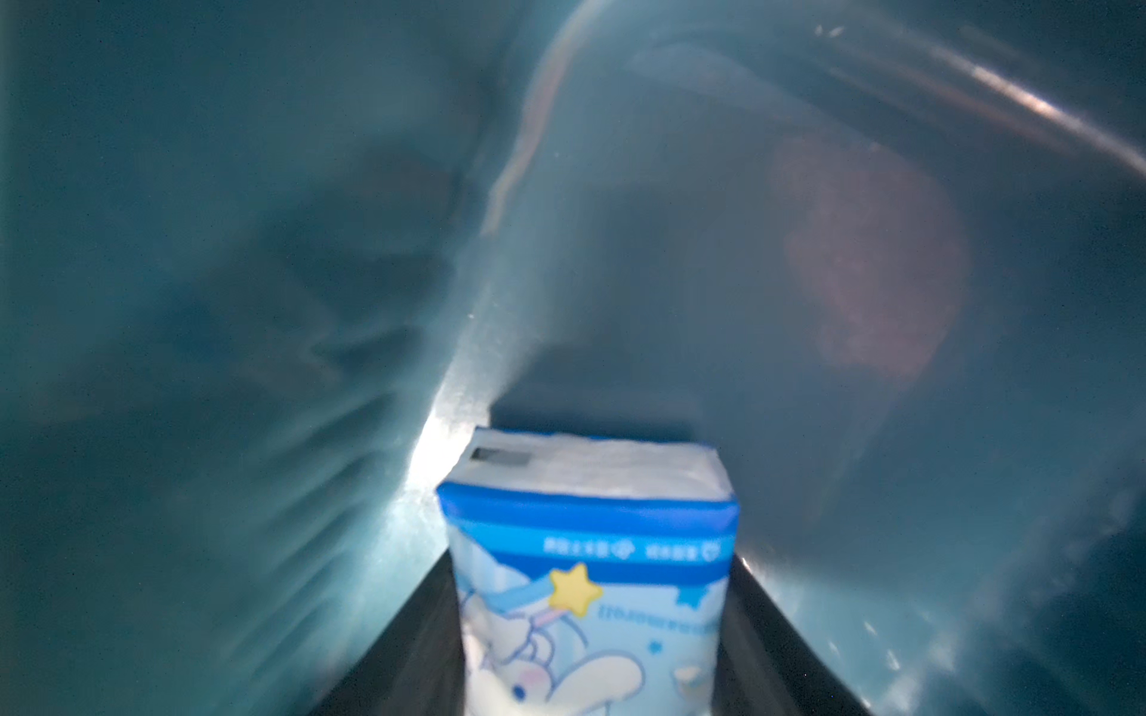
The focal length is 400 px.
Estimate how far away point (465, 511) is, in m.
0.067
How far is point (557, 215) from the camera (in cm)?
8.0
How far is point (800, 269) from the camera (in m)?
0.076
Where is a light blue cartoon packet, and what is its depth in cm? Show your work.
Position in the image: (594, 528)
Edge pixels: (455, 572), (727, 572)
Size in the image = 727 − 455 = 272 px
True size ≈ 4.7 cm
Depth = focal length × true size / size in the image = 400 × 4.7 / 272 = 6.9 cm
